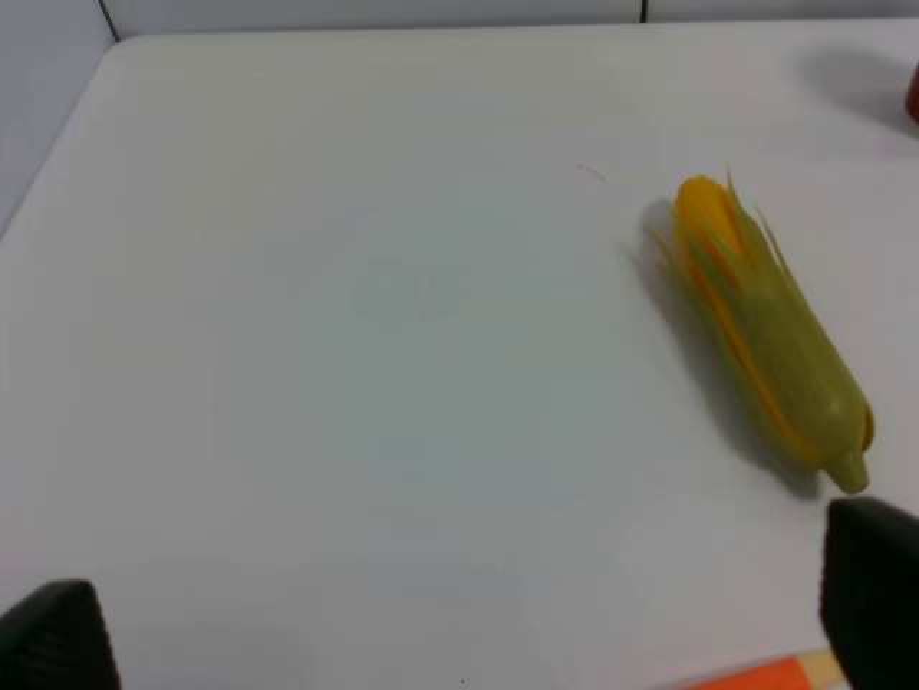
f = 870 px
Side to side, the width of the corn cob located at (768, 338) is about 4.8 cm.
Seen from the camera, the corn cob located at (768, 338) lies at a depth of 41.5 cm.
